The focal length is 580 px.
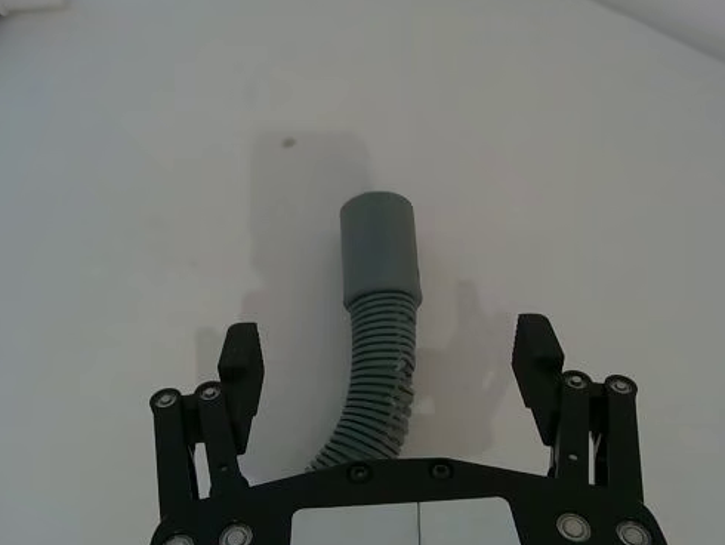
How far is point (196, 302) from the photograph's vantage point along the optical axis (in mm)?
221

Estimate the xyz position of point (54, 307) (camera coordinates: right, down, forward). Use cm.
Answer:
(-11.8, 1.3, 22.0)

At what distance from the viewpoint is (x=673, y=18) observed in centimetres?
29.2

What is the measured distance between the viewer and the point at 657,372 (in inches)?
8.28

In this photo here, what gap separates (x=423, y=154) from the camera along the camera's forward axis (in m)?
0.242

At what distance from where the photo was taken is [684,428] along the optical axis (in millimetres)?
204

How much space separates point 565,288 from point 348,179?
3.74 inches

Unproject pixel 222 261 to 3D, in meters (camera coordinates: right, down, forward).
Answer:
(-0.054, -0.004, 0.226)

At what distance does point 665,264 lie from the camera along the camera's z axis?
0.224m

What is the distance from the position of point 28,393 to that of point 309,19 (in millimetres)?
199

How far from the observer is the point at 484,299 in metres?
0.220

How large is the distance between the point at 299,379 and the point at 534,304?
0.092 metres

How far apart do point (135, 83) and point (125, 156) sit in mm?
36

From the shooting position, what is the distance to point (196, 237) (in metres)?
0.229

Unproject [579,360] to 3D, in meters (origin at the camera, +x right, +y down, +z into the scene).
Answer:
(0.079, 0.032, 0.211)

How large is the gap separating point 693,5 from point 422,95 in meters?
0.152

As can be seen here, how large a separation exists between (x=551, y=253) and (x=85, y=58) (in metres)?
0.216

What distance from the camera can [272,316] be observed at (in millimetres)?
218
